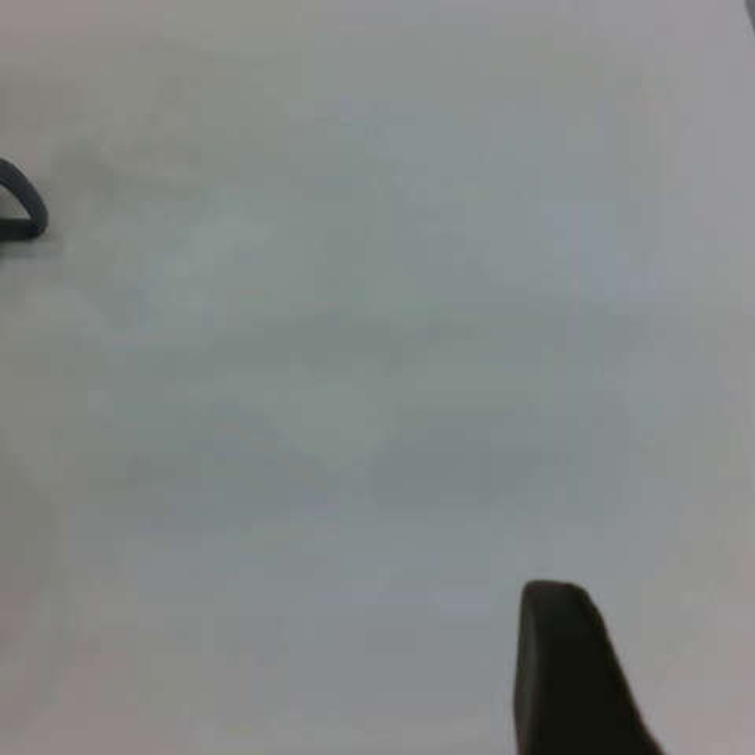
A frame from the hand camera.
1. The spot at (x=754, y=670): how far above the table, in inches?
approx. 0.0 inches
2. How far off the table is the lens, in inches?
approx. 18.4 inches
